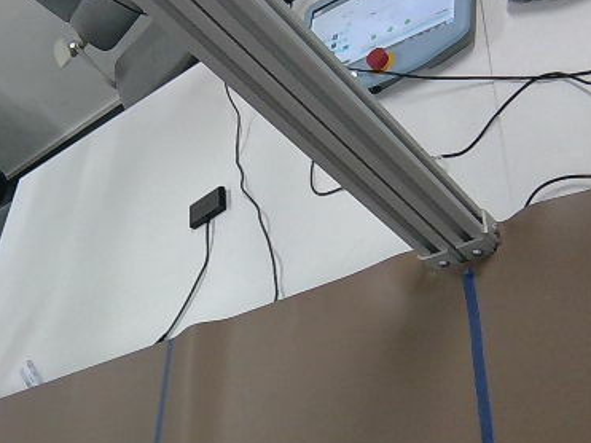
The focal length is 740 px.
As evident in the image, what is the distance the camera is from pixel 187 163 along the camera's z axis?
1.290 m

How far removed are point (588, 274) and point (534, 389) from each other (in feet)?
0.332

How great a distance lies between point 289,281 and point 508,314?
1.309 feet

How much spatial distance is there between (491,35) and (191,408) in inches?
23.31

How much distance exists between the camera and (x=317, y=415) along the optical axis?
2.274ft

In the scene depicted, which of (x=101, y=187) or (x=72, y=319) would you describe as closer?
(x=72, y=319)

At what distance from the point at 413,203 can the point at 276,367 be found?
0.825 feet

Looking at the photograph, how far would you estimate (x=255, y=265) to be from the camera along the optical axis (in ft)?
3.389

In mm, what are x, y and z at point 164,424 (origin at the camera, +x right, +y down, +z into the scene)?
(-149, 232, 825)

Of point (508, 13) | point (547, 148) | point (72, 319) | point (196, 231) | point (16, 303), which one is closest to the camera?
point (547, 148)

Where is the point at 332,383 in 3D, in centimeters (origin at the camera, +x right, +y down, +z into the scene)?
(3.5, 15.5, 70.2)

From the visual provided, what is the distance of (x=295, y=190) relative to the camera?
1.060 metres

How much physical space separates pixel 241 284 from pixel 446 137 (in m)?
0.343

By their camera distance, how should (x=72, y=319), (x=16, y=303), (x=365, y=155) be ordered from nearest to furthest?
(x=365, y=155)
(x=72, y=319)
(x=16, y=303)

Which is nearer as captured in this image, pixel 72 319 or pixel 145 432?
pixel 145 432

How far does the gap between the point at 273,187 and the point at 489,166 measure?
35.2 cm

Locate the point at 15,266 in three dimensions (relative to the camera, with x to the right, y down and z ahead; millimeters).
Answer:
(-599, 97, 1538)

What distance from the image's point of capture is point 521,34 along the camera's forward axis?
3.038 ft

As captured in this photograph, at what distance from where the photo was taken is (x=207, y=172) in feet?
4.037

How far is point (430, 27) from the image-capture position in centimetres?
100.2

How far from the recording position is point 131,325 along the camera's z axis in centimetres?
115.9

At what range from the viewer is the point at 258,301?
0.993 metres

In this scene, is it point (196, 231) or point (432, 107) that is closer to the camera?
point (432, 107)
